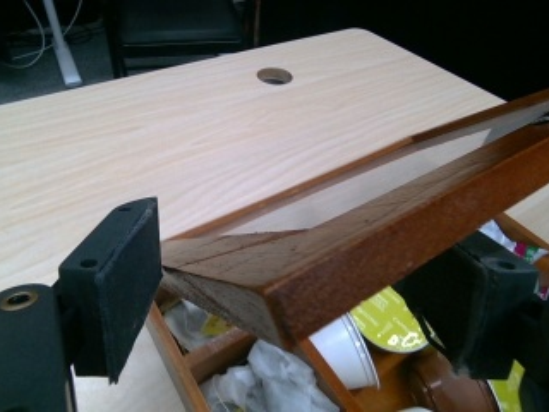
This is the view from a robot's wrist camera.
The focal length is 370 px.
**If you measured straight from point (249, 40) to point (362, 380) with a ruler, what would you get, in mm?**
Around 1246 mm.

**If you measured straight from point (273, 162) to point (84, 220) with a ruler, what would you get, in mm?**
Around 187 mm.

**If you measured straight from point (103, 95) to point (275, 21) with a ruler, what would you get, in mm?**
Around 1472 mm.

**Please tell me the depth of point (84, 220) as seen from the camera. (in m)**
About 0.303 m from the camera.

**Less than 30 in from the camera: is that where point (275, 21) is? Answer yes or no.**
no

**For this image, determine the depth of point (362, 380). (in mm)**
Depth: 207 mm.

